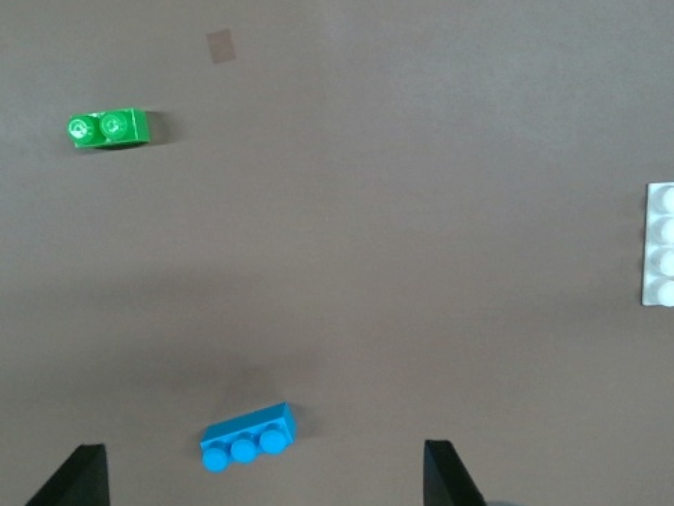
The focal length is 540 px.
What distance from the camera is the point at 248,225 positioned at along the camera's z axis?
0.56 meters

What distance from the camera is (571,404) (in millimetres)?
598

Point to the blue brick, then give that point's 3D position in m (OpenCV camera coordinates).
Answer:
(250, 436), at (-0.090, 0.190, 0.550)

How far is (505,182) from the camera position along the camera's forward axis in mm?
553

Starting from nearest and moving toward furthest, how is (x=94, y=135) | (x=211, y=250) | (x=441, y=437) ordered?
(x=94, y=135) → (x=211, y=250) → (x=441, y=437)

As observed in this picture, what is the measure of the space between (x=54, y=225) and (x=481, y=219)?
0.45 metres

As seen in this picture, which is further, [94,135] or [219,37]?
[219,37]

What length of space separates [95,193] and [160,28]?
0.594 ft

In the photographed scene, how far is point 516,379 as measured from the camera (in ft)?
1.94

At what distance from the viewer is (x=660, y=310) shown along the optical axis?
58.1cm

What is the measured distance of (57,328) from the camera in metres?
0.57

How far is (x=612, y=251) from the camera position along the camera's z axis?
568 mm

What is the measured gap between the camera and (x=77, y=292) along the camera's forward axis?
0.56 m

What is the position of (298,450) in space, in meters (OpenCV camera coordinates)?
(-0.044, 0.222, 0.601)

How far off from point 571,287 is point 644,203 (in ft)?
0.36

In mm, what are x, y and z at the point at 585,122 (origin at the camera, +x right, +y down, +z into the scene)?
(246, -130, 544)

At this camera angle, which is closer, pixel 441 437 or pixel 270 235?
pixel 270 235

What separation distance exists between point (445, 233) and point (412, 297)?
7.5 centimetres
